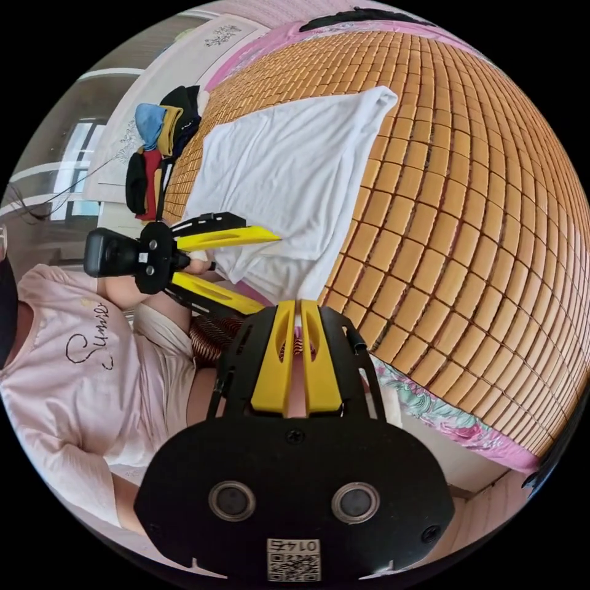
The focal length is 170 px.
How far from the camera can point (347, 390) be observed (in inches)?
2.44

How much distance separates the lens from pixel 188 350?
45.4 centimetres

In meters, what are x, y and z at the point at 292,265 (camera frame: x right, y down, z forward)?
(-0.004, -0.047, 0.228)

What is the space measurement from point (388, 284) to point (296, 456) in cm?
17.5

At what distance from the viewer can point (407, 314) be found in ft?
0.521

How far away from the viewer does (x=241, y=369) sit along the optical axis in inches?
2.75

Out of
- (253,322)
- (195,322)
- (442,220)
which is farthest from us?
(195,322)

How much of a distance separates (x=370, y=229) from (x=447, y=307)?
0.118 m

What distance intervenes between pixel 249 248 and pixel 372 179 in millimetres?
206

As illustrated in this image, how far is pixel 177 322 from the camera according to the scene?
1.557ft

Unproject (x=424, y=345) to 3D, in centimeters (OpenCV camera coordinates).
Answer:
(13.6, 4.8, 15.0)

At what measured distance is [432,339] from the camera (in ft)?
0.473

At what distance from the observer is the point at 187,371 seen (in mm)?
374

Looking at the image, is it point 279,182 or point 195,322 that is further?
point 195,322

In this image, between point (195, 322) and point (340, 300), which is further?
point (195, 322)

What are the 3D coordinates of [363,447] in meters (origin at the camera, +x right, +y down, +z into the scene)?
(0.021, 0.045, 0.039)

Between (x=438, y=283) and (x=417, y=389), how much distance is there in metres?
0.124

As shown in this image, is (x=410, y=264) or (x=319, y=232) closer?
(x=410, y=264)

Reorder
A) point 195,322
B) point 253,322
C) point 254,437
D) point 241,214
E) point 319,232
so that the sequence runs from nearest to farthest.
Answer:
1. point 254,437
2. point 253,322
3. point 319,232
4. point 241,214
5. point 195,322

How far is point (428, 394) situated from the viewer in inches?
5.88

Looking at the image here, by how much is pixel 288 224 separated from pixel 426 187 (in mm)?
184

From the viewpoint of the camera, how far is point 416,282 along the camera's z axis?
5.95 inches

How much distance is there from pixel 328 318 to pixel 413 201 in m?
0.164
